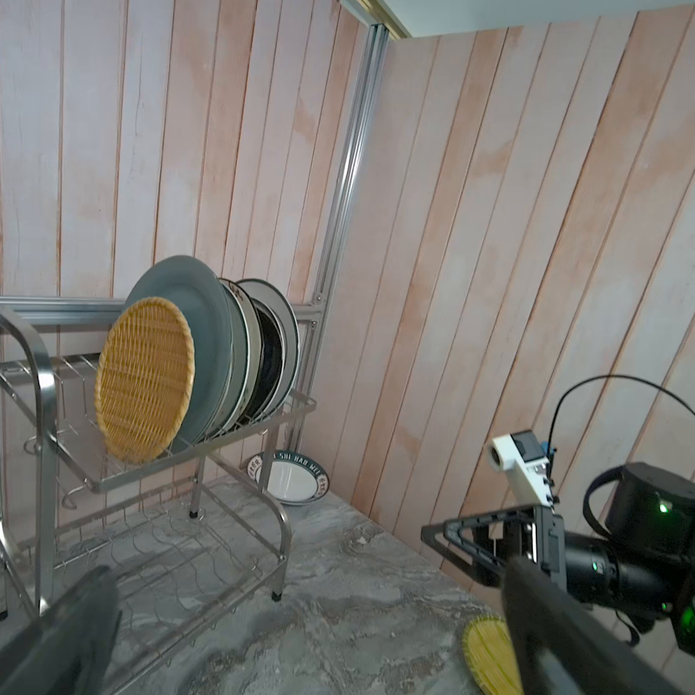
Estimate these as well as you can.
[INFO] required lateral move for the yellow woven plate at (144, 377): left
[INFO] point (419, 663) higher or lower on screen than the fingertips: lower
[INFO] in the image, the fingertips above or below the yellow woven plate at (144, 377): below
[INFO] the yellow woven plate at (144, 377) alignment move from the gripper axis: left by 7.7 inches, down by 5.6 inches
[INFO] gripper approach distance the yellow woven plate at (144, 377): 13.2 inches
